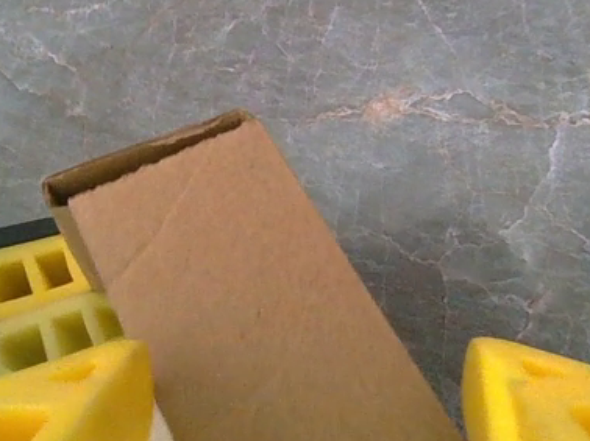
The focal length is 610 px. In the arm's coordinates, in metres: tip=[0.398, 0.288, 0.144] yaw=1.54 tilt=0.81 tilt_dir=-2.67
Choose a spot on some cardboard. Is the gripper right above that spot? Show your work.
Cardboard: pixel (300, 409)
Where the gripper would land: (314, 365)
Error right in the picture ~ -0.002 m
Error up in the picture ~ -0.006 m
Picture right, in the arm's axes = (cos(yaw), sin(yaw)) = (cos(1.54), sin(1.54)) = (0.031, 1.000)
Picture up, in the arm's axes = (-sin(yaw), cos(yaw)) = (-1.000, 0.031)
Move = error right * picture right + error up * picture up = -0.002 * (0.031, 1.000) + (-0.006) * (-1.000, 0.031) = (0.006, -0.002) m
New position = tip + move = (0.398, 0.288) + (0.006, -0.002) = (0.404, 0.286) m
Distance to move = sqrt(0.006**2 + (-0.002)**2) = 0.006 m
Lined up (within 0.02 m)? 0.006 < 0.02, so yes
